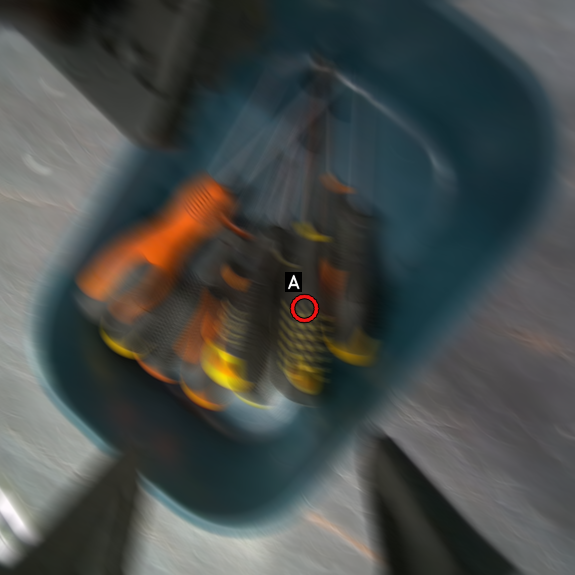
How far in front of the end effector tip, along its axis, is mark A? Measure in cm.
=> About 9.9 centimeters
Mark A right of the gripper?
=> Yes
